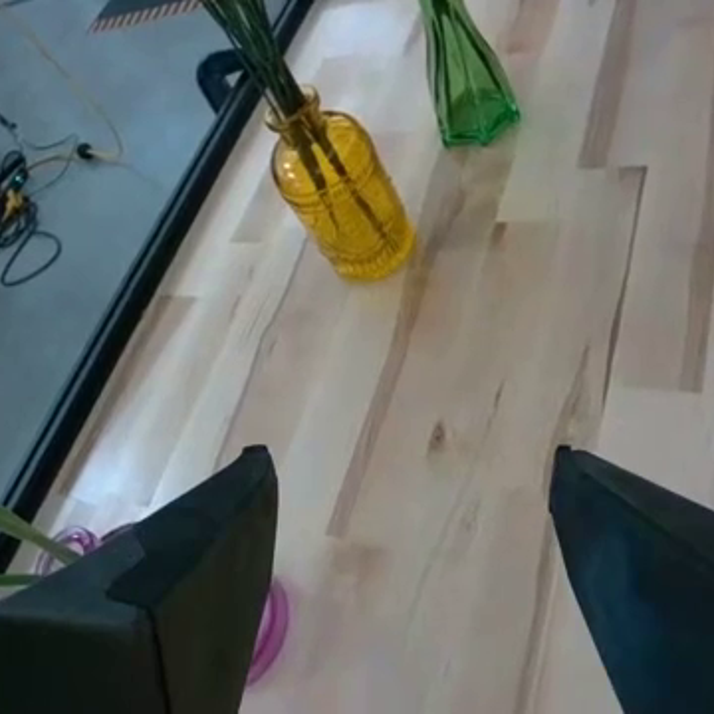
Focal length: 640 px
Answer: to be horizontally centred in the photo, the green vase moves left.
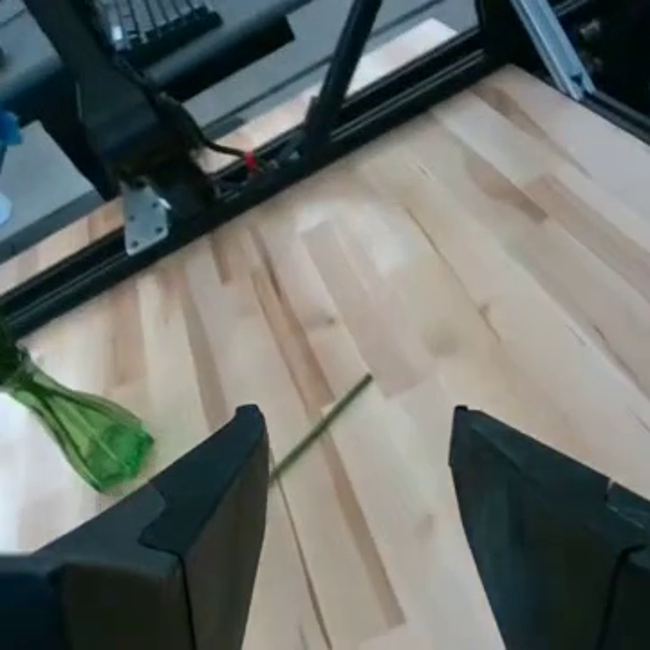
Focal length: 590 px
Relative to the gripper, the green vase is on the left.
